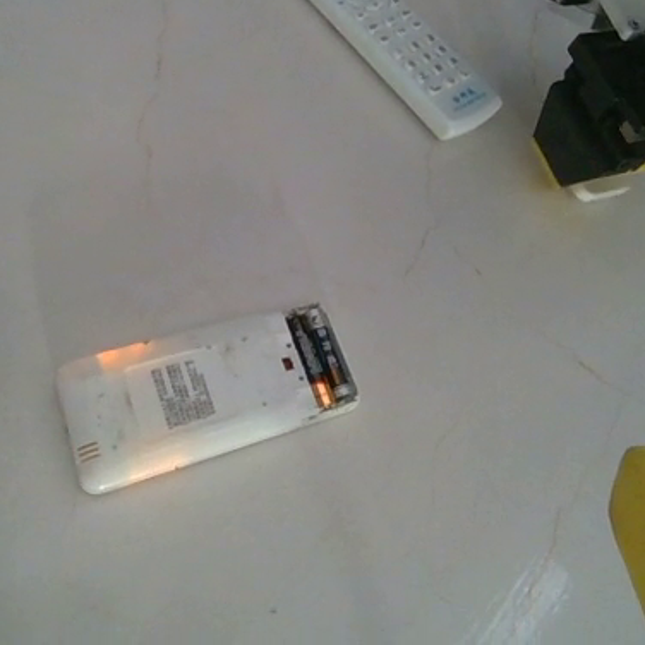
If the batteries at (314, 342) and the remote control at (184, 407) got mixed up and traded places, where would the remote control at (184, 407) sit relative to the batteries at (314, 342) afterward, left or right?
Answer:
Right
A robot computes the horizontal offset from the batteries at (314, 342) to the remote control at (184, 407) in image pixels, with x increasing rightward. Is that offset positive or negative?
Answer:
Negative
